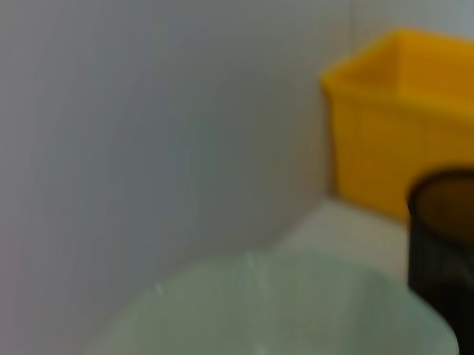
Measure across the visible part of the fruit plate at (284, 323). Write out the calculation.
Physical size: about 19.0 cm
Opposite edges: (116, 318), (441, 318)
Size in the image = 441 - 116 = 325 px
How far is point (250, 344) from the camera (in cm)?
42.7
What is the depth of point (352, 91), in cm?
52.0
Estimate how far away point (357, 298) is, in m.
0.420
